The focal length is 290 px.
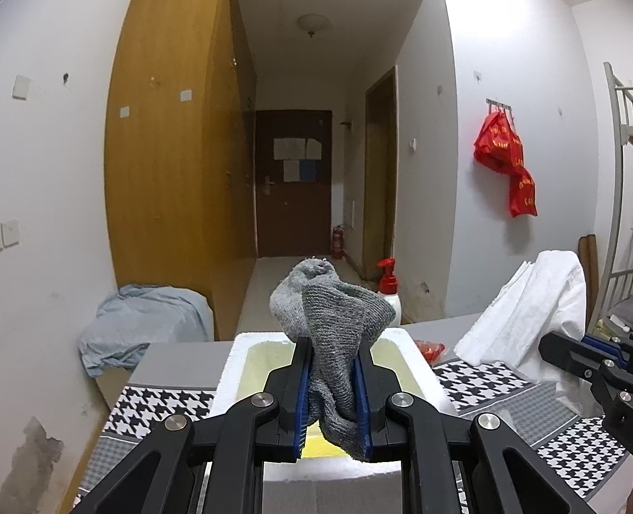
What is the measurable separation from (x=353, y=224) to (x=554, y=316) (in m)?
3.335

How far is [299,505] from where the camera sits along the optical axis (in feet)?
0.432

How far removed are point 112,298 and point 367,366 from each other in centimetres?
160.4

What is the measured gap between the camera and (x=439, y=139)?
1.441 m

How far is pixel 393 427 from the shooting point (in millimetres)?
69

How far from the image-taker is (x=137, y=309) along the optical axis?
3.848 ft

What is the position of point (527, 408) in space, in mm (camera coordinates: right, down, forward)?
(334, 238, 312)

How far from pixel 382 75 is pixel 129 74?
2.051 metres

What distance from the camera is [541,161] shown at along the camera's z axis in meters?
1.338

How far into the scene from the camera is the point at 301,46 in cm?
248.4

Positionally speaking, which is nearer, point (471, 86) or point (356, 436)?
point (356, 436)

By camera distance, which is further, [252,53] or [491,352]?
[252,53]

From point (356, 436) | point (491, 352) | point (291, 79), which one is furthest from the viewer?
point (291, 79)

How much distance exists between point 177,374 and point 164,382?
3.4cm

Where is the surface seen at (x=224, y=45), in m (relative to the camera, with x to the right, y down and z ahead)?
(-0.595, -1.333, 1.368)

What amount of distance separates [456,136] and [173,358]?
1527mm

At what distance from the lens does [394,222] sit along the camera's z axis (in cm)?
220.5

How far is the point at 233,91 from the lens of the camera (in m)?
1.882

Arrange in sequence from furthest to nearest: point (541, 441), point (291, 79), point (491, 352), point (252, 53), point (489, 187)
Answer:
point (291, 79), point (252, 53), point (489, 187), point (541, 441), point (491, 352)

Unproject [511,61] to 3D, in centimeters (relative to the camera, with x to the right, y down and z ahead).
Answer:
(118.2, -124.6, 114.9)

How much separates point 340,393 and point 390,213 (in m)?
2.417

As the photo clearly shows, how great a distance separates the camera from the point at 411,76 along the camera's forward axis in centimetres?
165.5

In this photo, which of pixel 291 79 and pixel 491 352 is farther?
pixel 291 79
